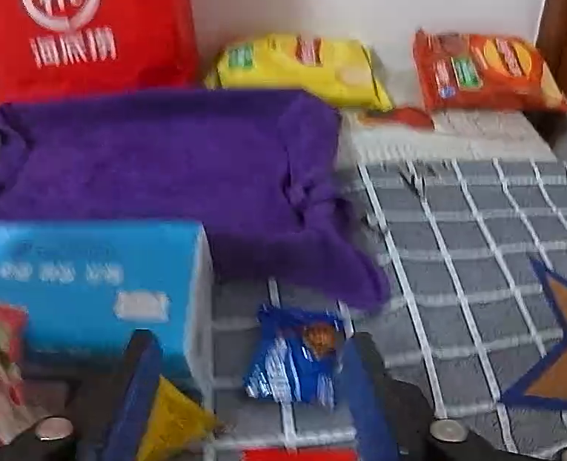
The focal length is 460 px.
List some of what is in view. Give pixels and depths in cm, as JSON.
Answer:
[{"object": "yellow snack pack", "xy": [302, 70], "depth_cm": 44.9}, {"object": "blue box", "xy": [87, 285], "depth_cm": 22.1}, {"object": "blue candy", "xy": [295, 352], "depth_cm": 24.4}, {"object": "small yellow packet", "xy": [173, 422], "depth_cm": 19.7}, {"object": "orange snack pack", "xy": [488, 74], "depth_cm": 46.4}, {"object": "grey checked cloth", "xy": [502, 226], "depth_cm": 33.4}]

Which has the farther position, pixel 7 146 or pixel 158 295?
pixel 7 146

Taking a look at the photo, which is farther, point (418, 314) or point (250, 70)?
point (250, 70)

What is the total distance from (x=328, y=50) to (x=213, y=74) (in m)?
0.13

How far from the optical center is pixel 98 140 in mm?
418

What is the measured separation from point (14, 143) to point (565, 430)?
0.53 m

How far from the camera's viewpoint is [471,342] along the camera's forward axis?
0.26 meters

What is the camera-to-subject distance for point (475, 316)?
0.27m

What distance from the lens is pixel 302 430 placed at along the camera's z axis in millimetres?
226

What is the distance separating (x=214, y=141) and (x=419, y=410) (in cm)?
35.7

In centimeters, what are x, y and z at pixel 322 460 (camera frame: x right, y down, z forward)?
(2.1, 11.2, 20.2)

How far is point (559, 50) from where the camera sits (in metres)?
0.50

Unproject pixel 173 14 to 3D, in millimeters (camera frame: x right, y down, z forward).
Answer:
(-99, -200, 380)

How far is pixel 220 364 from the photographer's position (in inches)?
10.08

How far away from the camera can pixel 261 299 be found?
0.29m

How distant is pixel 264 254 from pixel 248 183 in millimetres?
100

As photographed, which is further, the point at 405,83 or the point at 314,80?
the point at 405,83

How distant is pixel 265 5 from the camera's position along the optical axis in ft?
1.59
